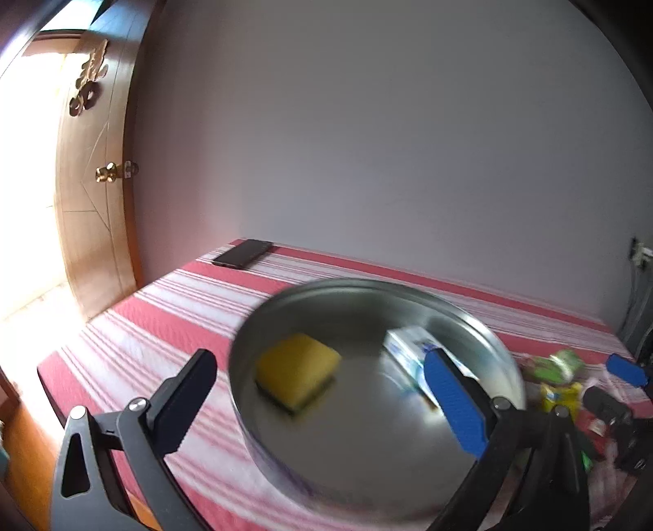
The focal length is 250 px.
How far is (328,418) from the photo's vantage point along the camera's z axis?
19.4 centimetres

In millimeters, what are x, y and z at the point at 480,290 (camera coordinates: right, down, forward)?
(362, 24, 477)

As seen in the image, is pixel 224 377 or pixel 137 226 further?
pixel 137 226

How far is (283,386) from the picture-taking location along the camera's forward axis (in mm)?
189

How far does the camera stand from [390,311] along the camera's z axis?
0.31 metres

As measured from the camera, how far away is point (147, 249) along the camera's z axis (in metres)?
0.77

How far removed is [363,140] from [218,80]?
0.44 meters

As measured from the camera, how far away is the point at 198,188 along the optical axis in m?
0.62

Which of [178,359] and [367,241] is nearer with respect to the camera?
[178,359]

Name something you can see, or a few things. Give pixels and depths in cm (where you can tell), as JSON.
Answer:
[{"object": "round metal pan", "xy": [482, 327], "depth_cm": 22.8}, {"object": "yellow sponge", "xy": [296, 368], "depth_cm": 20.4}, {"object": "wooden door", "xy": [94, 184]}, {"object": "dark phone", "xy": [243, 253], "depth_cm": 51.5}]

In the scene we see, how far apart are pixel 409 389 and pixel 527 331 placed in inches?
12.39

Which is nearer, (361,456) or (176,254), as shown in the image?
(361,456)

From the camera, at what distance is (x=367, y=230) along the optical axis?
54.8 cm

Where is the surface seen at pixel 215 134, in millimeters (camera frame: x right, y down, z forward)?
(-278, -390, 545)

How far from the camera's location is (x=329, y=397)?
216mm

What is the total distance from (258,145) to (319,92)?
0.20 m

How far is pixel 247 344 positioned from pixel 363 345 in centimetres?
14.0

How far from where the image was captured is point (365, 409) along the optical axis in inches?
8.07
